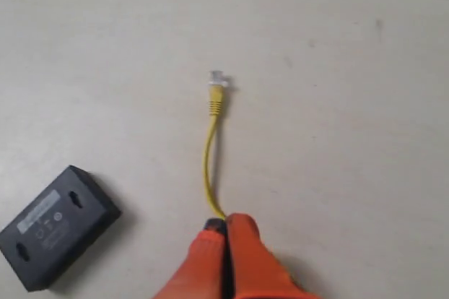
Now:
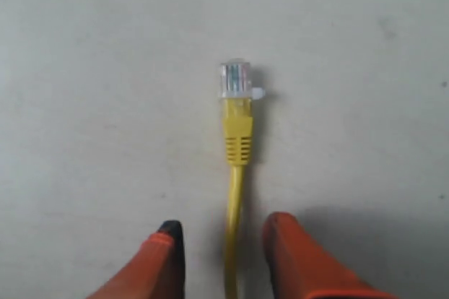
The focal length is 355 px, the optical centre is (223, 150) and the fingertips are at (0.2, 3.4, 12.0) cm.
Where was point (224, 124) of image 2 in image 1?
[209, 95]
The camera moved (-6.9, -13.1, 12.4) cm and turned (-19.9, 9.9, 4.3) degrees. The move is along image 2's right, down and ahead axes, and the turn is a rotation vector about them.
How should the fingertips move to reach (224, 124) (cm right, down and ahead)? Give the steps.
In image 1: (209, 95)
Lens distortion: small
With the camera's turn undone = (209, 95) rotated by (19.9, -9.9, -4.3) degrees = (130, -44)
Shift in y = -44 - 124 = -168 px
Pixels from centre = -44 - 150 = -194 px
Depth = (focal length * move down - pixels from centre * move ahead) / shift = (355 * (-13.1) - (-194) * 12.4) / (-168) = (-4650.5 - (-2405.6)) / (-168) = -2244.9 / (-168) = 13.4 cm
Right of the camera = (x - centre x) * depth / focal length = (224 - 223) * 13.4 / 355 = 0.0 cm
Down from the camera = (y - centre y) * depth / focal length = (124 - 150) * 13.4 / 355 = -1.0 cm
Offset = (right, down, depth) - fingertips = (0.0, -1.0, 13.4) - (0.2, 3.4, 12.0) = (-0.2, -4.4, 1.4) cm
Between the fingers? no
